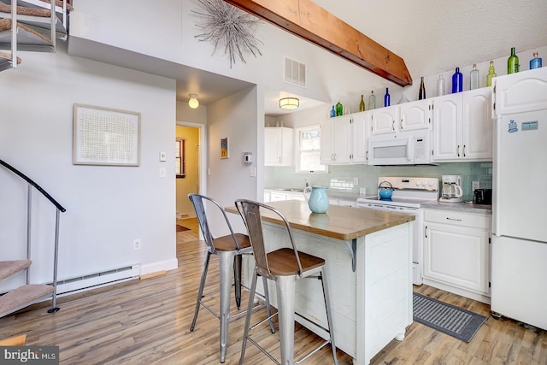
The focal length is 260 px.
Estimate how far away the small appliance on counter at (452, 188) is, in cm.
310.0
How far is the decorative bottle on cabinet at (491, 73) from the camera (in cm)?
279.9
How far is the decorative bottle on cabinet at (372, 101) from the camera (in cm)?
387.9
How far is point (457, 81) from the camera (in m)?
3.027
